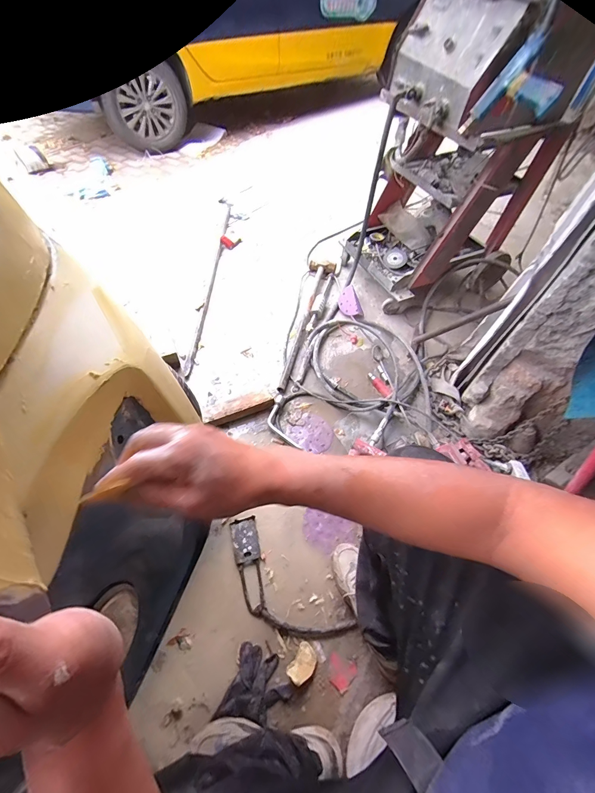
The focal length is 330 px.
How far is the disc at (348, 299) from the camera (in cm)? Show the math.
Endpoints: (346, 286), (358, 318)
Real size ≈ 13.8 cm
Size in the image = √((358 − 346)² + (318 − 286)²) = 34 px
Depth = focal length × real size ÷ size in the image = 330 × 13.8 ÷ 34 = 133.9 cm
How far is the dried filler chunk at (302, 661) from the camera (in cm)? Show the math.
Endpoints: (312, 647), (292, 684)
Real size ≈ 9.0 cm
Size in the image = √((312 − 292)² + (684 − 647)²) = 42 px
Depth = focal length × real size ÷ size in the image = 330 × 9.0 ÷ 42 = 70.7 cm
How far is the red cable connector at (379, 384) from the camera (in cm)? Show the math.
Endpoints: (368, 373), (390, 397)
Real size ≈ 11.3 cm
Size in the image = √((390 − 368)² + (397 − 373)²) = 33 px
Depth = focal length × real size ÷ size in the image = 330 × 11.3 ÷ 33 = 113.0 cm
